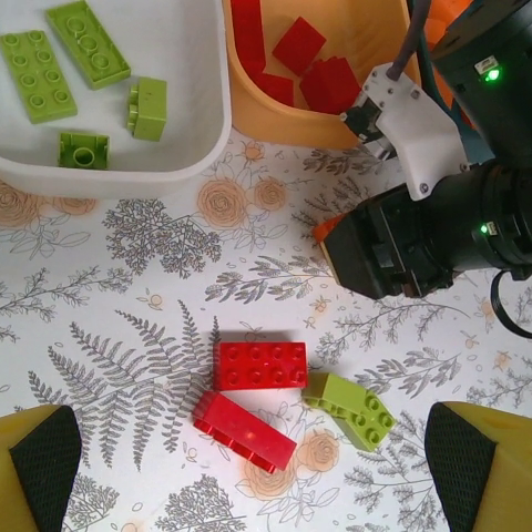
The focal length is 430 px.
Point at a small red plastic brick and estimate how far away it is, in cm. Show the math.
Pixel: (221, 418)
Opposite edges: (197, 403), (289, 462)
Size in the image = √((289 - 197)² + (462 - 403)²) = 109 px
Actual size ≈ 6.9 cm
Depth = focal length × actual size / size in the image = 430 × 6.9 / 109 = 27.2 cm
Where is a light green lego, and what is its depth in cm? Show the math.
Pixel: (43, 91)
Opposite edges: (19, 34), (55, 118)
Size in the image = √((55 - 19)² + (118 - 34)²) = 91 px
Actual size ≈ 6.6 cm
Depth = focal length × actual size / size in the image = 430 × 6.6 / 91 = 31.2 cm
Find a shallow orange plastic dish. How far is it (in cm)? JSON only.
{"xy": [364, 30], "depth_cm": 40.1}
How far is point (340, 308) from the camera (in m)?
0.346
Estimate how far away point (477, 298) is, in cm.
39.8
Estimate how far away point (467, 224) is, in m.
0.225
